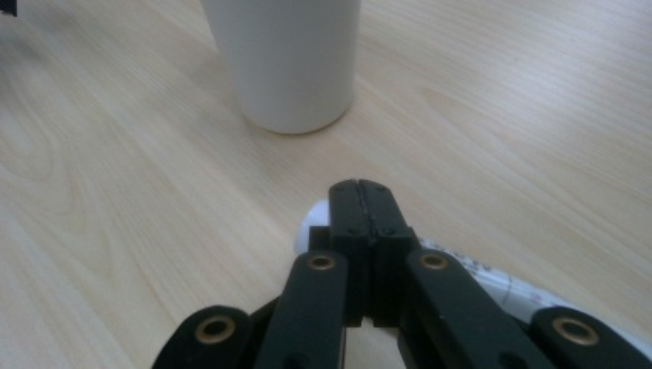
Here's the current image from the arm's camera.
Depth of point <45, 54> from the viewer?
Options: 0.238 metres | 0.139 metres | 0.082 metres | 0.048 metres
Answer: 0.238 metres
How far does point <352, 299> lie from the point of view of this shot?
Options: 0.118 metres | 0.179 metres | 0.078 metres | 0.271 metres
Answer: 0.078 metres
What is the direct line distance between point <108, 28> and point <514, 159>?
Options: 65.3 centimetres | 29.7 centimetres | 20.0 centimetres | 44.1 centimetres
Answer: 29.7 centimetres
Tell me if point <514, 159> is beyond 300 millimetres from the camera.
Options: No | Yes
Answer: No
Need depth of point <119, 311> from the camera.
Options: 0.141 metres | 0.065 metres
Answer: 0.141 metres
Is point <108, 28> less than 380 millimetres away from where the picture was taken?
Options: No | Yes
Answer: Yes
